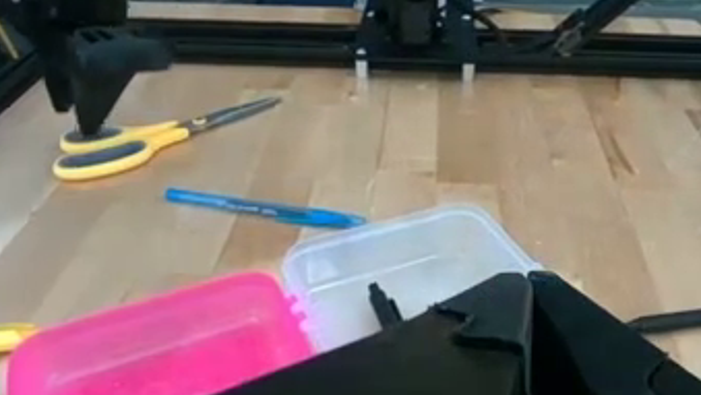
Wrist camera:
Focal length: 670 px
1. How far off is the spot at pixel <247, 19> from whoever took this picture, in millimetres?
776 mm
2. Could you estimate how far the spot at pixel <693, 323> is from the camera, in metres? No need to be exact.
0.37 m
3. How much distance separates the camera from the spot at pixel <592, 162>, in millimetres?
525 mm
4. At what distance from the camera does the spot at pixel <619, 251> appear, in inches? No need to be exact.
17 in
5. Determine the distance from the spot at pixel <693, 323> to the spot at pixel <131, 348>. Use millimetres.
315 mm
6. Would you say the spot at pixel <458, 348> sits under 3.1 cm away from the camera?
no
